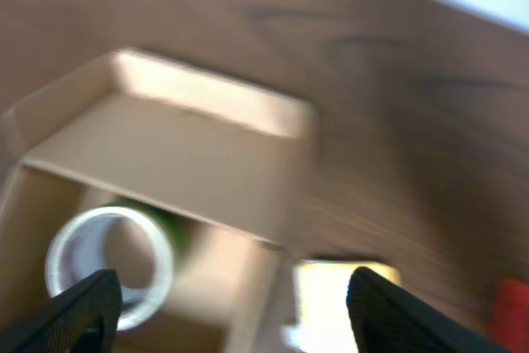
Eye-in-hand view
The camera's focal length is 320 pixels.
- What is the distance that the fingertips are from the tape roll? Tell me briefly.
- 22.1 centimetres, roughly.
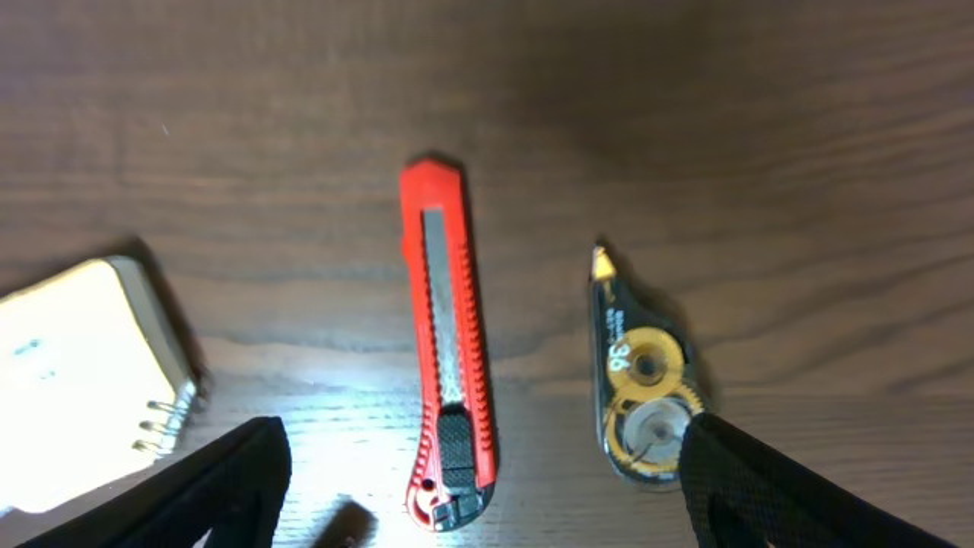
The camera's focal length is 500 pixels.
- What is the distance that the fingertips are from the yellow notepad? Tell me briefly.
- 17.0 centimetres, roughly.
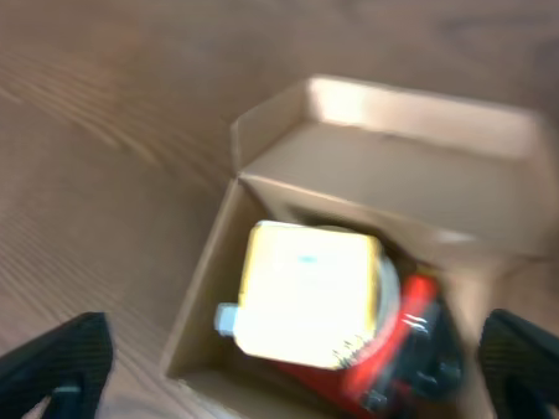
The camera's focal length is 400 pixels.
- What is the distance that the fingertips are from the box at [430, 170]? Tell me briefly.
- 25.2 centimetres, roughly.
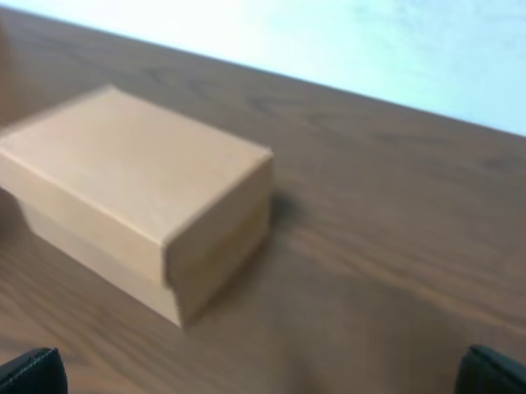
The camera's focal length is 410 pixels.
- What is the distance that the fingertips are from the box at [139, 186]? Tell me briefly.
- 22.9 centimetres, roughly.
